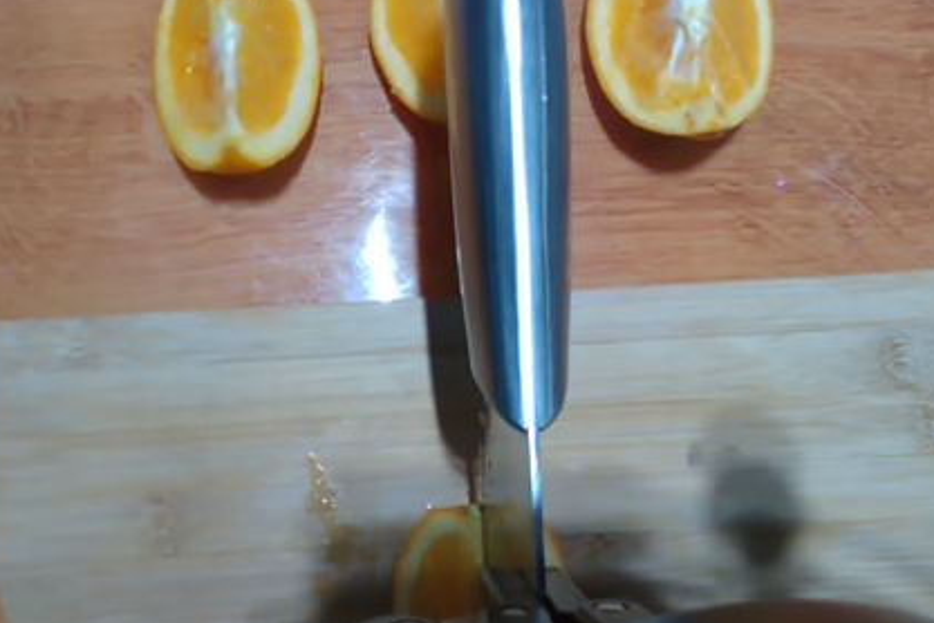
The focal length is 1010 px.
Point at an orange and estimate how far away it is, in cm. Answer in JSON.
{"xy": [236, 41], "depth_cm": 29.4}
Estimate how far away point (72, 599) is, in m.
0.304
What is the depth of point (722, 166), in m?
0.323
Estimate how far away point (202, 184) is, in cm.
32.7
